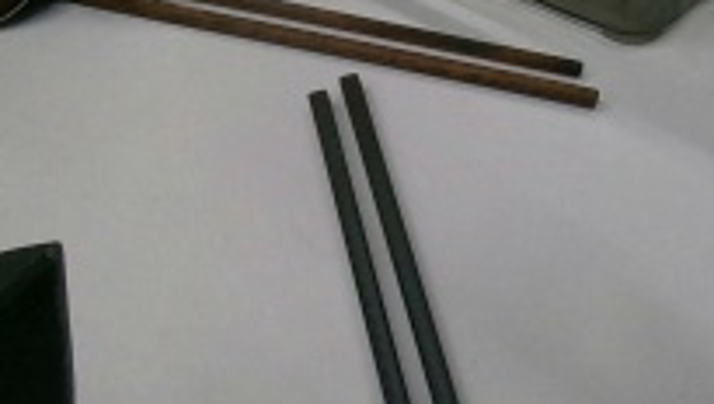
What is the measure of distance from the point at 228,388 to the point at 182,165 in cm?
7.9

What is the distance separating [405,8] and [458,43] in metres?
0.030

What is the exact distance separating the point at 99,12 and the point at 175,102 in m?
0.075

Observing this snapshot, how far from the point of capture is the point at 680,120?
206 mm

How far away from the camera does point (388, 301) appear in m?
0.181

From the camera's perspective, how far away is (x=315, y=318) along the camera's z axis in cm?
18.0

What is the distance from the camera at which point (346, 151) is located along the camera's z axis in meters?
0.219

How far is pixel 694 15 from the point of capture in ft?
0.771

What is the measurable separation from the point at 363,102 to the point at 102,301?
9.3 cm

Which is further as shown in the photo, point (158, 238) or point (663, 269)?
point (158, 238)

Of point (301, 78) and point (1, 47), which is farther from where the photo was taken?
point (1, 47)

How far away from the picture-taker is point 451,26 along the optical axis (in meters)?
0.252

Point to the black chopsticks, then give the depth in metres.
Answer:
[416,318], 0.173 metres

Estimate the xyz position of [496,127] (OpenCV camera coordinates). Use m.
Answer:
(0.039, -0.021, 0.215)

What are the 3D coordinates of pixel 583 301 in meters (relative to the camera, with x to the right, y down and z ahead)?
(0.051, 0.023, 0.172)

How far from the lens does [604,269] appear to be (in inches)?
6.98

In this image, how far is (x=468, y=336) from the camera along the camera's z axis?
0.171m

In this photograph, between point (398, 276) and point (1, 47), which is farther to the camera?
point (1, 47)
